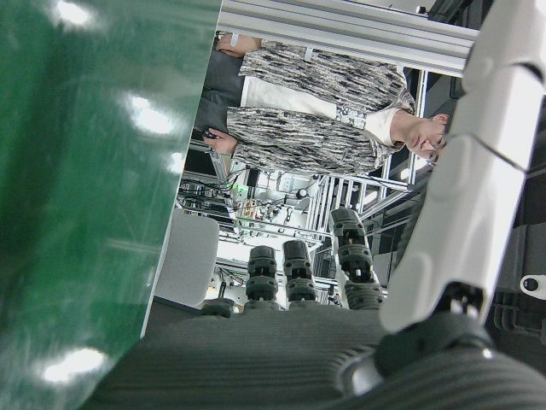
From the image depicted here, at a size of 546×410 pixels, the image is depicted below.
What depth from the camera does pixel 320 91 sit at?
56.03 inches

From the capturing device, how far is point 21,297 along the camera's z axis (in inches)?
4.85

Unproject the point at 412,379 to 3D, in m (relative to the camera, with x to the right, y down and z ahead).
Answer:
(0.023, 0.029, 0.066)

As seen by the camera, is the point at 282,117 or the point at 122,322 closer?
the point at 122,322

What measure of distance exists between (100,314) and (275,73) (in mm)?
1329

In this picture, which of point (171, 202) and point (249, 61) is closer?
point (171, 202)

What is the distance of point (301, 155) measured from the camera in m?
1.53

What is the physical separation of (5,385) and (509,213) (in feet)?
0.49

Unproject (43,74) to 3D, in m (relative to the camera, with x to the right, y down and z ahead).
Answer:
(-0.064, -0.037, 0.109)

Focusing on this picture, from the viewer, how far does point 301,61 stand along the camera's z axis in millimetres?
1398

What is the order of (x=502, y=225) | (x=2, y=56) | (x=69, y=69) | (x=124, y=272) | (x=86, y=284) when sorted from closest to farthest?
1. (x=502, y=225)
2. (x=2, y=56)
3. (x=69, y=69)
4. (x=86, y=284)
5. (x=124, y=272)

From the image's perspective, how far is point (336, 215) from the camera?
0.713ft

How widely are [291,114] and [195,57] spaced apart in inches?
47.42

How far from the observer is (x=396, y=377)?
69mm

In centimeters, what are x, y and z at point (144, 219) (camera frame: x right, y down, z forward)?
(-7.5, 0.6, 23.0)

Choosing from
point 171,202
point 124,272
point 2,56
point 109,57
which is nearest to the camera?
point 2,56

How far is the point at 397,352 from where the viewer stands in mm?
76

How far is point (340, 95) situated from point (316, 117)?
4.60 inches

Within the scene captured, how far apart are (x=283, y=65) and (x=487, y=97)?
4.625ft

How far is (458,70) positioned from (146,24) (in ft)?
1.69

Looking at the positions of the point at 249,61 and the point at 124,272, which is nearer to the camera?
the point at 124,272

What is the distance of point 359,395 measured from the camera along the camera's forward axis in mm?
71

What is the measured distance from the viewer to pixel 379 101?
1436 mm
